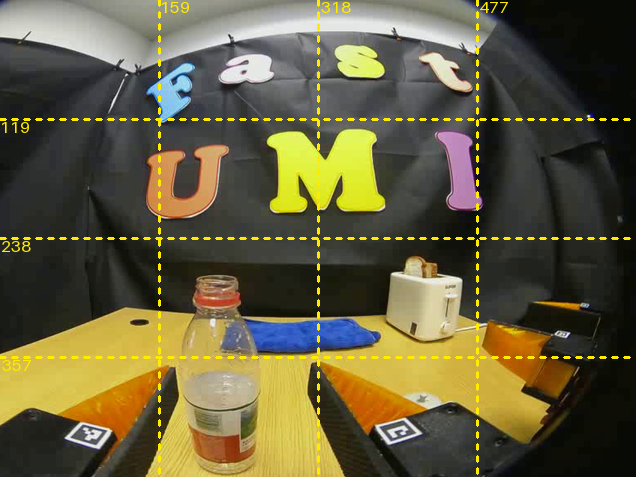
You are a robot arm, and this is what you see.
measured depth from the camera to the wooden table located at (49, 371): 8in.
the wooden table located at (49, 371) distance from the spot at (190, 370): 14in.
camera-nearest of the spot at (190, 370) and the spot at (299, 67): The spot at (190, 370).
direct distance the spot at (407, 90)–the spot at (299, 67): 17in.
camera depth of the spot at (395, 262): 30in.
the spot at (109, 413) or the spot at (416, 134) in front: The spot at (109, 413).
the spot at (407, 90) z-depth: 34in.
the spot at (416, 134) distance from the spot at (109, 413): 41in.
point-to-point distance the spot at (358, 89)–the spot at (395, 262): 28in.
